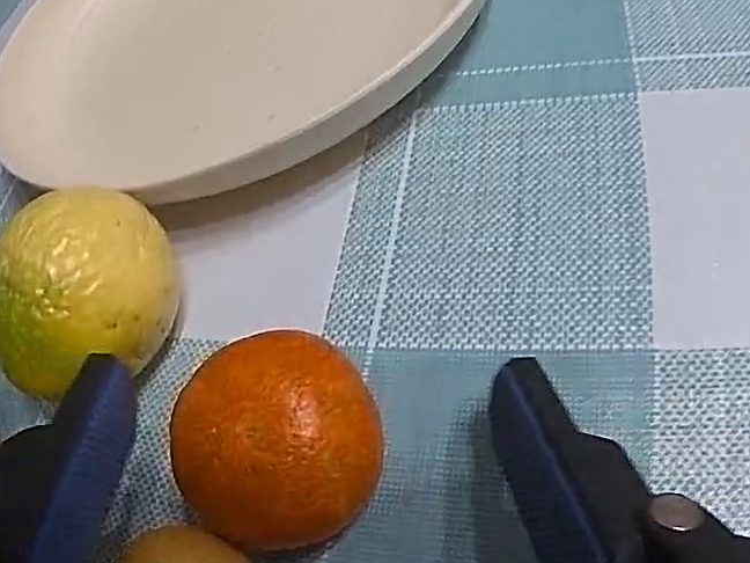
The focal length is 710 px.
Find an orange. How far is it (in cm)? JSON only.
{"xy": [273, 434], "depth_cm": 12.1}
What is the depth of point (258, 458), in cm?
12.0
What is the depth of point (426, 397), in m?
0.149
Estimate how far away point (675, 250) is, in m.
0.147
